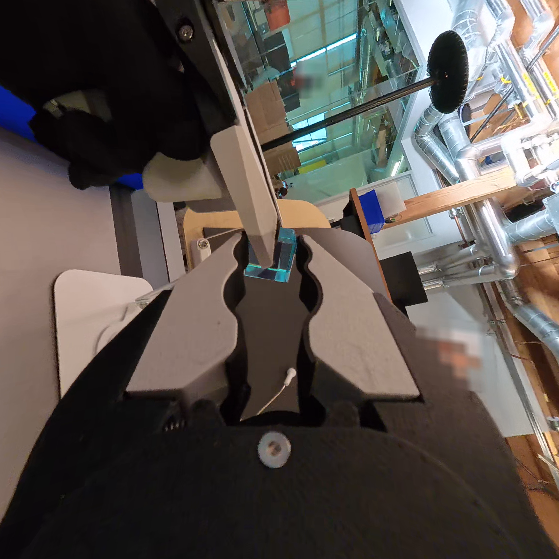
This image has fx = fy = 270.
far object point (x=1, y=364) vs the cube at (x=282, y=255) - point (x=1, y=364)
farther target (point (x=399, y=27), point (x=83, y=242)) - point (x=399, y=27)
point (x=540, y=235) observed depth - 89.7 inches
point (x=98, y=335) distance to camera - 13.5 inches
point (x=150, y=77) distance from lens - 4.4 inches
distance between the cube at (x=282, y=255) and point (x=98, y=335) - 12.5 inches
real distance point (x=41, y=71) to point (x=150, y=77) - 2.1 inches
